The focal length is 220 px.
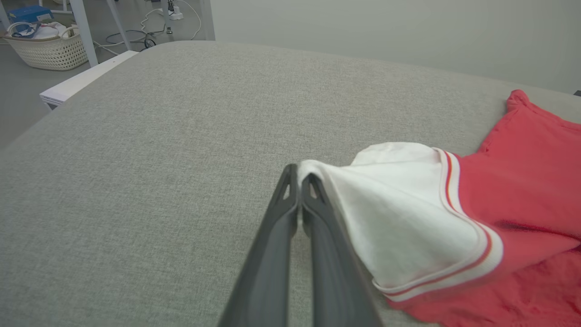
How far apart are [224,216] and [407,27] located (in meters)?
0.65

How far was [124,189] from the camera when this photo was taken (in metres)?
0.18

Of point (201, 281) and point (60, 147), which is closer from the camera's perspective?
point (201, 281)

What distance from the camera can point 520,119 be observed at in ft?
0.86

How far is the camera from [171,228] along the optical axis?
0.16 meters

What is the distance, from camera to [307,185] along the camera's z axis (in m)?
0.09

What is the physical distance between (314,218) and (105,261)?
0.16m

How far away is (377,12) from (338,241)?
655 mm

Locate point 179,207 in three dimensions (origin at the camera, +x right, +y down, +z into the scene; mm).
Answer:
(-85, 40, 170)

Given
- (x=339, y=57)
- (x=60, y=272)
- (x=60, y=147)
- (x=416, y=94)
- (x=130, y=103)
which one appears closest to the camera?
(x=60, y=272)

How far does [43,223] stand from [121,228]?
6.2 centimetres

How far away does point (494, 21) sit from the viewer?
52.4cm

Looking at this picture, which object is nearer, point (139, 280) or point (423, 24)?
point (139, 280)

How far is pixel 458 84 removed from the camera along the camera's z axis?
1.093 ft

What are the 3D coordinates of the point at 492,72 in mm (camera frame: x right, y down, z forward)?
(575, -238, 608)

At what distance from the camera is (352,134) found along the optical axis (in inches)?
9.32

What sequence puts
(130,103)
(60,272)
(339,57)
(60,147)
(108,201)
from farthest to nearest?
(339,57)
(130,103)
(60,147)
(108,201)
(60,272)

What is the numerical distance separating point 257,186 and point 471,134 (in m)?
0.25

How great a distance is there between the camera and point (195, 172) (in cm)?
19.1

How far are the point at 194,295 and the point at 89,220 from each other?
0.320 feet

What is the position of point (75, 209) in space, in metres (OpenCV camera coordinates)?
(-0.164, 0.041, 0.163)

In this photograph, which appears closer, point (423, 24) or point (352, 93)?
point (352, 93)

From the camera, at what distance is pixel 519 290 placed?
0.473ft
